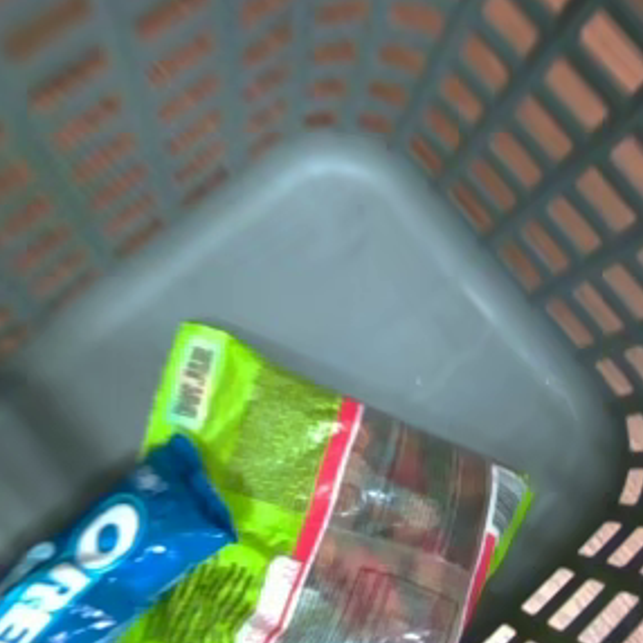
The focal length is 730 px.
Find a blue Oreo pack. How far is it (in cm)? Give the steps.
Pixel: (93, 576)
Opposite edges: (45, 543), (118, 634)
Span in pixels = √((118 − 45)² + (634 − 543)²) = 117 px
Real span ≈ 4.6 cm
Depth = focal length × real span / span in pixels = 730 × 4.6 / 117 = 28.7 cm
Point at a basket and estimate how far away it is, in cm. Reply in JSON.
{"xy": [617, 223], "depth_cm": 26.8}
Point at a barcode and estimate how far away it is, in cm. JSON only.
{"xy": [506, 495], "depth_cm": 32.3}
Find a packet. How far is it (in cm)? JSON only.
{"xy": [322, 608], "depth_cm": 28.9}
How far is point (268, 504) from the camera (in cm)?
30.8
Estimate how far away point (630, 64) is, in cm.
22.0
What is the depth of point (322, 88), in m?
0.304
